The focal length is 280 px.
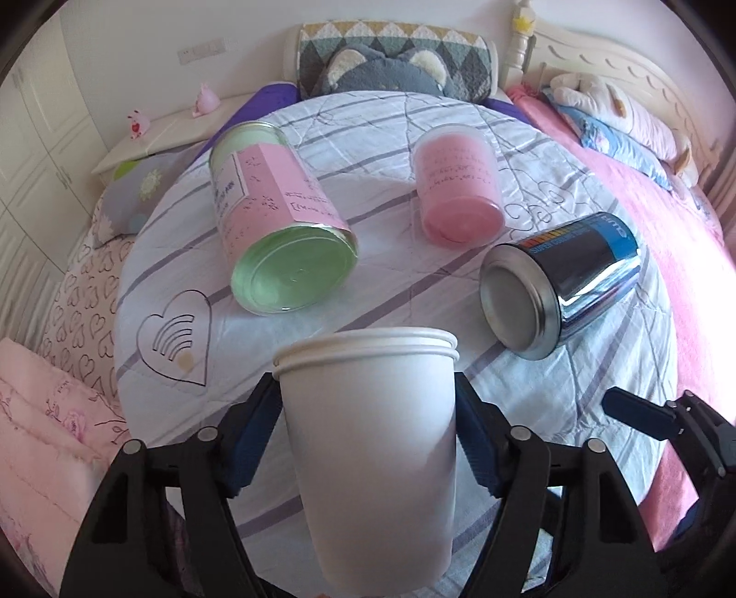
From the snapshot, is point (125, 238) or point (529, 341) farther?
point (125, 238)

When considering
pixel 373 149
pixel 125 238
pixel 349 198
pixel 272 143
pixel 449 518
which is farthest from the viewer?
pixel 125 238

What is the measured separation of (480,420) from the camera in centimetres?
8.0

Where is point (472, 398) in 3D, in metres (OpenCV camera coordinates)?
(0.040, 0.034, 0.092)

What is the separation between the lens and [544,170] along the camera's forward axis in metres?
0.243

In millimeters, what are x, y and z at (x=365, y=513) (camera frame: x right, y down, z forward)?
(1, 67, 72)

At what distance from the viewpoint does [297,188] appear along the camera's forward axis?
0.127 m

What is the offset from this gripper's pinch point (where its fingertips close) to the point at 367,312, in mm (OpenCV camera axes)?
(4, -29, 30)

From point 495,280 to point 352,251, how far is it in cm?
7.6

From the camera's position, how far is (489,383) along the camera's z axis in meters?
0.139

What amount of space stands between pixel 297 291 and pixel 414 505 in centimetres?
11.5

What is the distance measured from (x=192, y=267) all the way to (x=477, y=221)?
0.634ft

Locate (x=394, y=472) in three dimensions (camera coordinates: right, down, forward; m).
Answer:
(0.010, 0.051, 0.075)

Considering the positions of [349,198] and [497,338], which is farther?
[349,198]

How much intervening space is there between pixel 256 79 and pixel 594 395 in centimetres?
140.5

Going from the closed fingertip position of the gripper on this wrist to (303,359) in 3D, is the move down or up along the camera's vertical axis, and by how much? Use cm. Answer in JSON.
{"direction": "up", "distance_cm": 1.8}

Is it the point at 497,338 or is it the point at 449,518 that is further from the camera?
the point at 497,338

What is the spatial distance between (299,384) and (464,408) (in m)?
0.057

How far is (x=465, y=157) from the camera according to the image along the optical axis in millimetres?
154

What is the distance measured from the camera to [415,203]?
20.7 centimetres

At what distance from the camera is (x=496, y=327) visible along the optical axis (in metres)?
0.147

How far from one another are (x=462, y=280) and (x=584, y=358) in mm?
102

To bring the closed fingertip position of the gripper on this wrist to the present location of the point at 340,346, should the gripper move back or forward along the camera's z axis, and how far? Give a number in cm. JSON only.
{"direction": "back", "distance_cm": 4.9}

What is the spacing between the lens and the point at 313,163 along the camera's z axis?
23.4cm

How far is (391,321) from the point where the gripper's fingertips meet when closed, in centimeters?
4.1

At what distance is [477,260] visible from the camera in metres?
0.181

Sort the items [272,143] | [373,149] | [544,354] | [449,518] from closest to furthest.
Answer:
[449,518] → [544,354] → [272,143] → [373,149]
